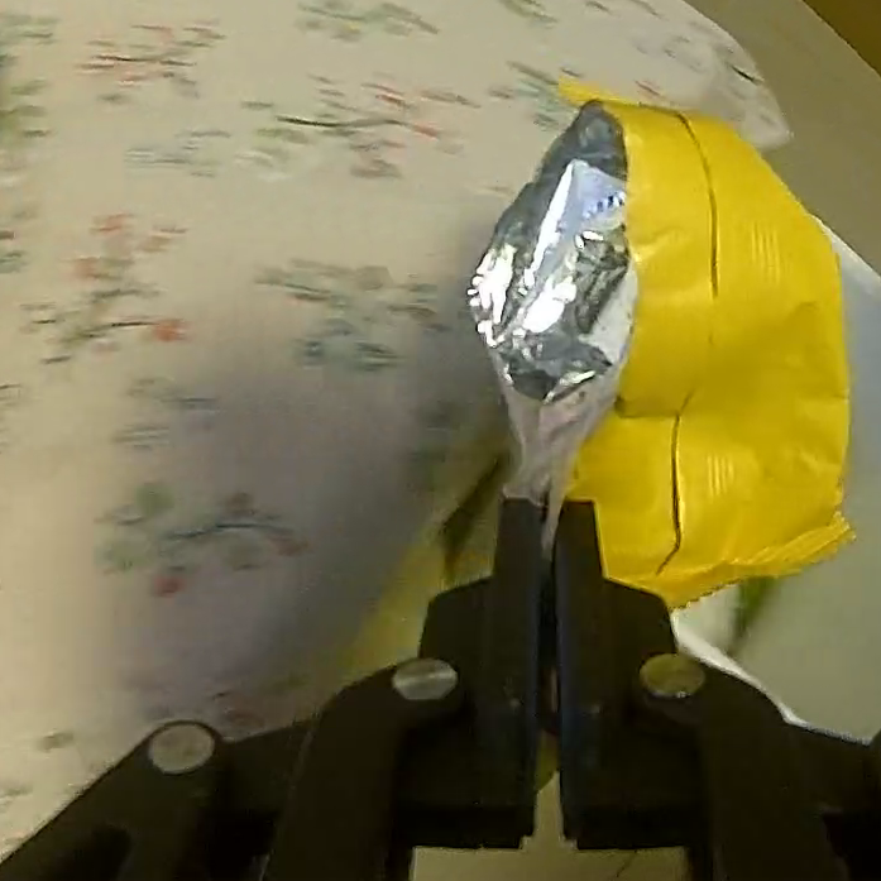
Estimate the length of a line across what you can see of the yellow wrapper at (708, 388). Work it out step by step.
Real size ≈ 8.7 cm
Opposite edges: (707, 118), (710, 591)
Size in the image = √((710 − 707)² + (591 − 118)²) = 473 px
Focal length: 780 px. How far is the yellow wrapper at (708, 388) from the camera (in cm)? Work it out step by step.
Depth = focal length × real size / size in the image = 780 × 8.7 / 473 = 14.3 cm
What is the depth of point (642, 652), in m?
0.089
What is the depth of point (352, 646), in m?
0.192
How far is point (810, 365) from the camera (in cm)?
13.3
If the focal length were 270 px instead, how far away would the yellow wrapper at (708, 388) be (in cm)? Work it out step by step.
Depth = focal length × real size / size in the image = 270 × 8.7 / 473 = 5.0 cm
